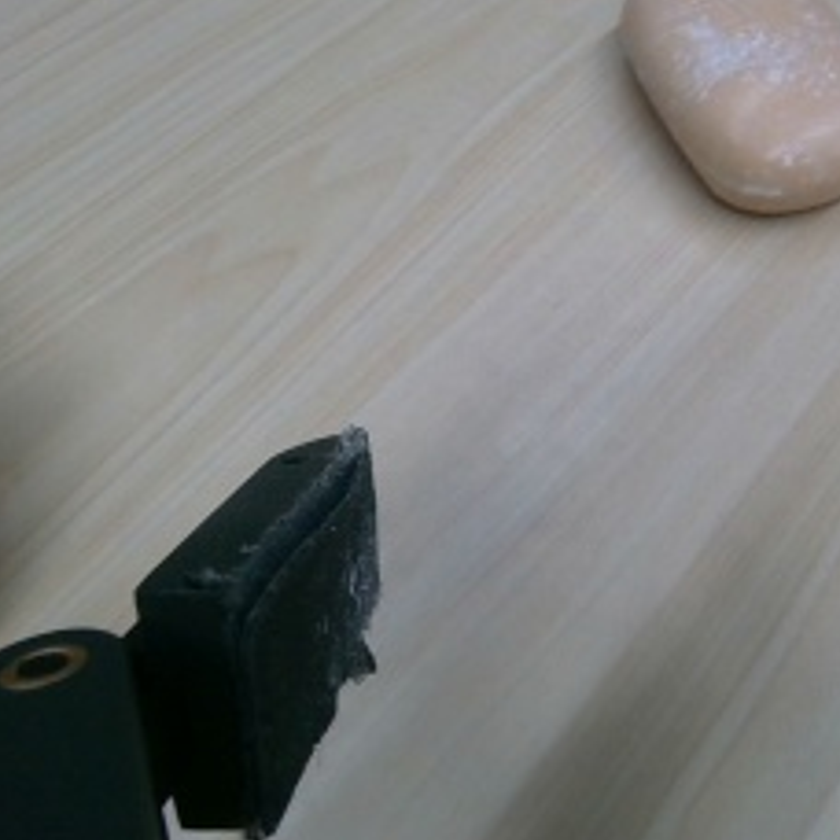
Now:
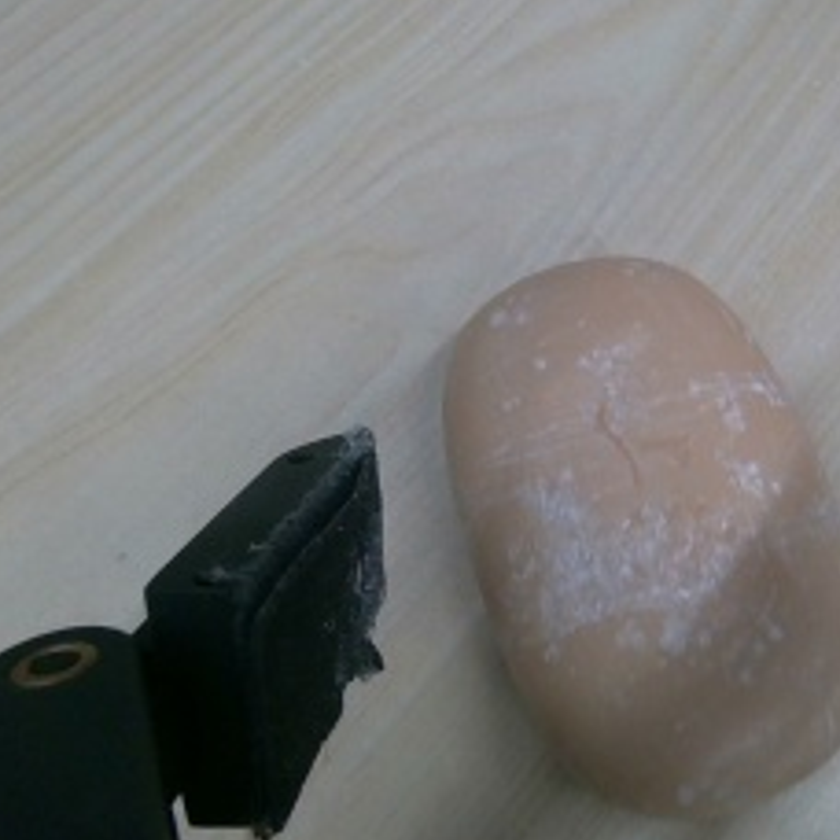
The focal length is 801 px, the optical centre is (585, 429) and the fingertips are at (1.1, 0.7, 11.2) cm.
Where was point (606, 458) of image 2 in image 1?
[726, 10]
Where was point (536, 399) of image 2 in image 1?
out of view
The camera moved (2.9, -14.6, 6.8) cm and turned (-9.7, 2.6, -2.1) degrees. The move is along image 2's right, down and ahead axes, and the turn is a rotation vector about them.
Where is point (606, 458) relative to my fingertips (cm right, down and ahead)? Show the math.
Same point in image 1: (726, 10)
Lens distortion: small
Without the rotation = (726, 10) rotated by (9.7, -2.6, 2.1) degrees = (722, -171)
Parallax in y = -171 - 458 = -629 px
Pixels from centre = -171 - 429 = -600 px
Depth = (focal length * move down - pixels from centre * move ahead) / parallax = (801 * (-14.6) - (-600) * 6.8) / (-629) = (-11694.6 - (-4080)) / (-629) = -7614.6 / (-629) = 12.1 cm
Right of the camera = (x - centre x) * depth / focal length = (606 - 585) * 12.1 / 801 = 0.3 cm
Down from the camera = (y - centre y) * depth / focal length = (458 - 429) * 12.1 / 801 = 0.4 cm
From the fingertips = (right, down, depth) - fingertips = (0.3, 0.4, 12.1) - (1.1, 0.7, 11.2) = (-0.8, -0.3, 0.9) cm
Between the fingers? maybe
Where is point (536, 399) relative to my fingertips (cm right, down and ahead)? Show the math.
Same point in image 1: out of view, so can't triangulate
Estimated depth: about 12.3 cm
Right of the camera = (x - centre x) * depth / focal length = (536 - 585) * 12.3 / 801 = -0.8 cm
Down from the camera = (y - centre y) * depth / focal length = (399 - 429) * 12.3 / 801 = -0.5 cm
From the fingertips = (right, down, depth) - fingertips = (-0.8, -0.5, 12.3) - (1.1, 0.7, 11.2) = (-1.9, -1.2, 1.1) cm
Between the fingers? maybe
